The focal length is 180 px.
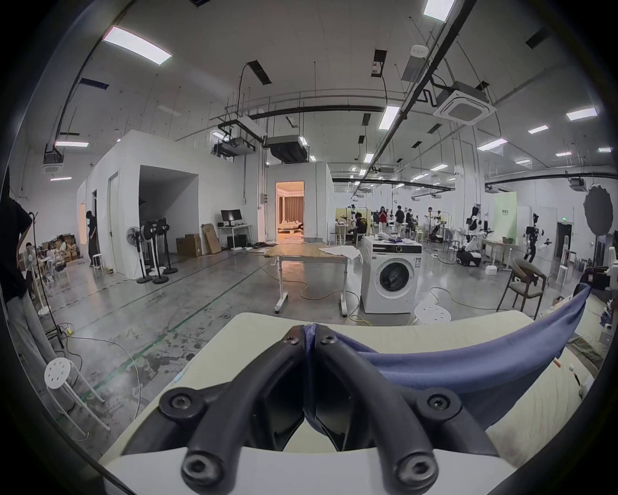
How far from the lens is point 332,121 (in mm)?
6617

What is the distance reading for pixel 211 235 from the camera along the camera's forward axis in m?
4.932

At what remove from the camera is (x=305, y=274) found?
11.577 ft

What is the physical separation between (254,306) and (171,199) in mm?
4929

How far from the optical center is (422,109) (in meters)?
4.532

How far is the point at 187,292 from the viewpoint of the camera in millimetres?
2388

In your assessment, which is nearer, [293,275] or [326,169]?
[293,275]

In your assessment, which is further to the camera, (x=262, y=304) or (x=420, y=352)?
(x=262, y=304)

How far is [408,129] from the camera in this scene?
6291mm

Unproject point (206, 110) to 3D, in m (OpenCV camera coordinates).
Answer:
(-3.899, -5.192, 4.860)

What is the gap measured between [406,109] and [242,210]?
6.061m

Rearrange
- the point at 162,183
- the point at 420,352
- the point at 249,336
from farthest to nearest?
the point at 162,183, the point at 249,336, the point at 420,352

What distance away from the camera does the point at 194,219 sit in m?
4.577

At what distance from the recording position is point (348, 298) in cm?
240.8

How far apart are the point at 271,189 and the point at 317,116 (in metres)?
3.669

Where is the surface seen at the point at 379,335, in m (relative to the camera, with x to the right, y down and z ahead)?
(0.344, 0.434, 0.793)

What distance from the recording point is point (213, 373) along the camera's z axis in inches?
20.20

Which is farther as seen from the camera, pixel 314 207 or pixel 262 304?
pixel 314 207

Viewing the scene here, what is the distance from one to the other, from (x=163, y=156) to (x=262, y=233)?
175.17 inches

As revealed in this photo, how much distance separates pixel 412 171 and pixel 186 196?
30.153 ft

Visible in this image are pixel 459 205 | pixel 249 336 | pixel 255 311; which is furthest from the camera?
pixel 459 205

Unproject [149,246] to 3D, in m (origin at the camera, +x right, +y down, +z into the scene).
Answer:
(-4.300, -0.038, 3.683)

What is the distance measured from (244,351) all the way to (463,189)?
311.80 inches
